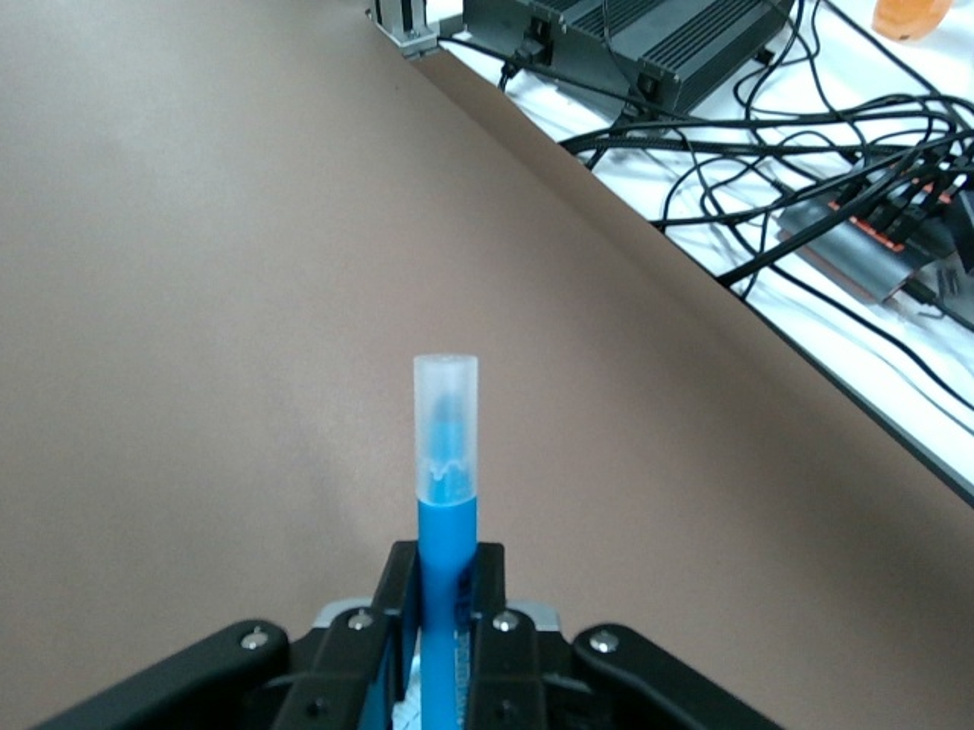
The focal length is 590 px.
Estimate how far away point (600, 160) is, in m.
0.483
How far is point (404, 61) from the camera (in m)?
0.538
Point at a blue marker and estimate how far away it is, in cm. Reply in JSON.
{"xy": [445, 379], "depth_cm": 14.4}
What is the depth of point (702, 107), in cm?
52.4
